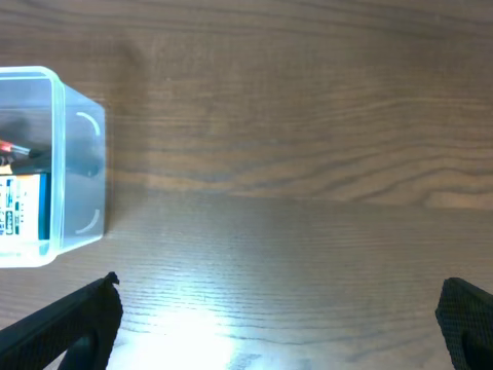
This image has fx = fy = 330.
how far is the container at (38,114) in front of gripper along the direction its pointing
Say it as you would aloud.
Three hundred twenty-seven millimetres
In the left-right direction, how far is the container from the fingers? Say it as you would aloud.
Left: two hundred ninety-two millimetres
